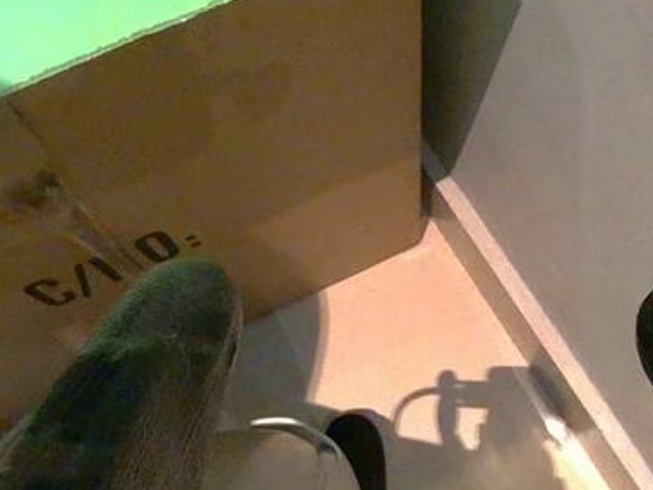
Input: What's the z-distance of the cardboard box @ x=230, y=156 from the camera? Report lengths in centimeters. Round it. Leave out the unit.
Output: 47
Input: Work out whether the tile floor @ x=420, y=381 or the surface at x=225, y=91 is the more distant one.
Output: tile floor @ x=420, y=381
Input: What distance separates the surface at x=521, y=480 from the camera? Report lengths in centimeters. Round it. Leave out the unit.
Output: 70
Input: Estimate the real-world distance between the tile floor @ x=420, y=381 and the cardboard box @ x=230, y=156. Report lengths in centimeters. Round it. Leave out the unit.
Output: 39
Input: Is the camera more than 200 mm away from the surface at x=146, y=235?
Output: yes
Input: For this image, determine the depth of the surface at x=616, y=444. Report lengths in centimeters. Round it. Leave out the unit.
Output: 61
